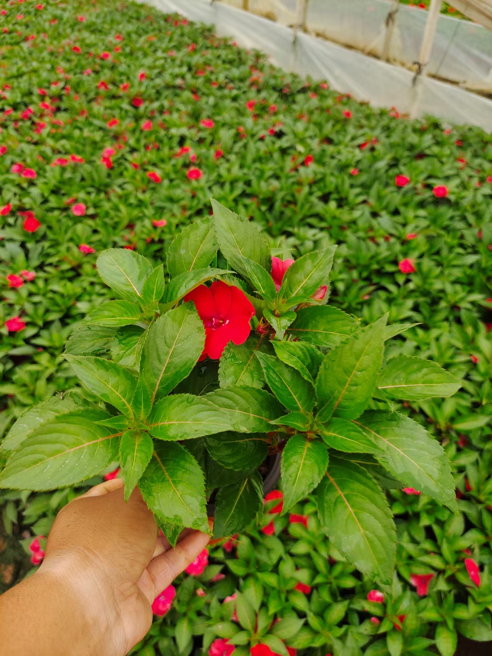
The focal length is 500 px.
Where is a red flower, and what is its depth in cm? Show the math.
Pixel: (222, 316)
Edge pixels: (216, 281), (222, 353)
Apparent size = √((222 − 216)² + (353 − 281)²) = 72 px
Real size ≈ 5.0 cm
Depth = focal length × real size / apparent size = 500 × 5.0 / 72 = 34.7 cm
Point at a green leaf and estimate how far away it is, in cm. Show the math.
Pixel: (357, 518)
Edge pixels: (331, 458), (387, 582)
Apparent size = √((387 − 331)² + (582 − 458)²) = 136 px
Real size ≈ 7.8 cm
Depth = focal length × real size / apparent size = 500 × 7.8 / 136 = 28.7 cm
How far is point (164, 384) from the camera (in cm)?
32.8
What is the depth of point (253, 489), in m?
0.405
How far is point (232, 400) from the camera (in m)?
0.306
